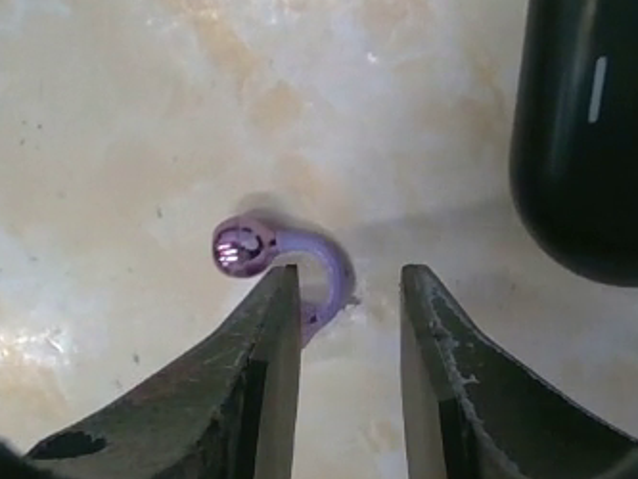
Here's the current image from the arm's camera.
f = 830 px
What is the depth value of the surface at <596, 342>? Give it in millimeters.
Approx. 158 millimeters.
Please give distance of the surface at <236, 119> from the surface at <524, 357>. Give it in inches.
Approx. 2.9 inches.
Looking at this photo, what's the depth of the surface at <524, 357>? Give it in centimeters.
Approx. 16.4 centimeters.
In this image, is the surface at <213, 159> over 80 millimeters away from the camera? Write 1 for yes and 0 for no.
1
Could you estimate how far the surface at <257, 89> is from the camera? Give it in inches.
Approx. 6.4 inches.
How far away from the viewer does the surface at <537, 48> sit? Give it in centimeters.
Approx. 12.7 centimeters.
